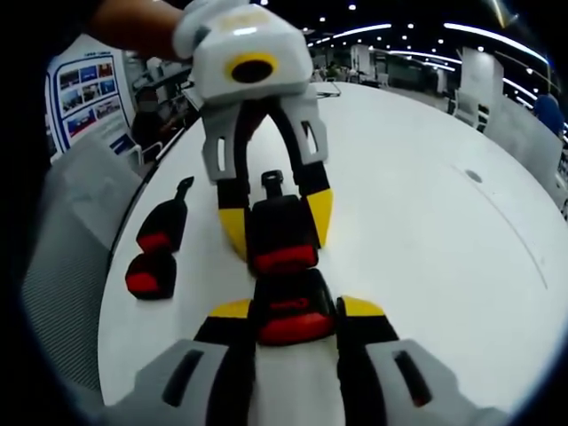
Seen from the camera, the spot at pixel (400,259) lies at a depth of 14 cm.
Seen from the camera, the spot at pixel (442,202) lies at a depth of 18 cm.
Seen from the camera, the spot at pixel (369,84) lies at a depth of 375 cm.
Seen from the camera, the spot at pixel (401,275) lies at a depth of 13 cm.
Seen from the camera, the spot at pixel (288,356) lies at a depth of 10 cm.
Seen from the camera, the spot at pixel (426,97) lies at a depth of 332 cm.
